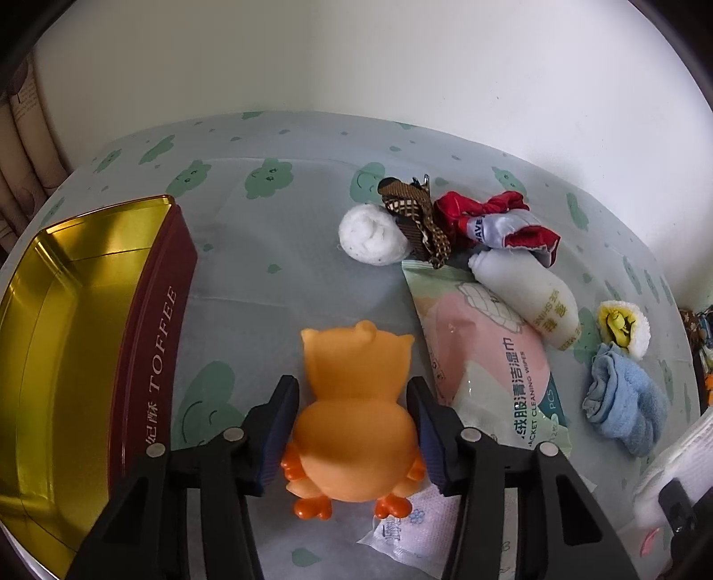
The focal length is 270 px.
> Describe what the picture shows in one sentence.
A black gripper is positioned around an orange animal-shaped toy on a table with a grey, green-patterned cover, with an open gold-lined box on the left and a packet and several small cloth bundles on the right.
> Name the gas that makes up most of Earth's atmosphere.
Nitrogen
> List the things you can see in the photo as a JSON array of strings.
["orange animal-shaped toy", "open box with gold interior", "pink and green packet", "white bundle", "brown cloth bundle", "red and white cloth bundle", "white roll with gold markings", "white and yellow bundle", "blue cloth roll", "patterned tablecloth", "black gripper"]
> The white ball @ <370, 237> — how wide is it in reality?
About 3.5 cm.
